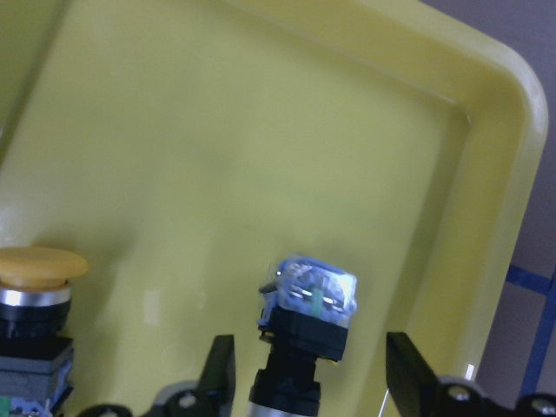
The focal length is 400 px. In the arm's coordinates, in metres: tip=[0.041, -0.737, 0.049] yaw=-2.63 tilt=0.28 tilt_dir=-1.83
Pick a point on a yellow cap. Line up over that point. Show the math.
Yellow cap: at (36, 268)
Spot straight below the gripper: (303, 348)
Offset right in the picture ≈ -0.106 m
Offset up in the picture ≈ 0.036 m
Picture right, in the arm's axes = (cos(yaw), sin(yaw)) = (cos(-2.63), sin(-2.63)) = (-0.872, -0.490)
Picture up, in the arm's axes = (-sin(yaw), cos(yaw)) = (0.490, -0.872)
Move = offset right · picture right + offset up · picture up = -0.106 · (-0.872, -0.490) + 0.036 · (0.490, -0.872) = (0.110, 0.021) m
Target = tip + move = (0.041, -0.737) + (0.110, 0.021) = (0.151, -0.716) m
Length of the move = √(0.110² + 0.021²) = 0.112 m
Lined up already (within 0.02 m)? 0.112 ≥ 0.02, so no
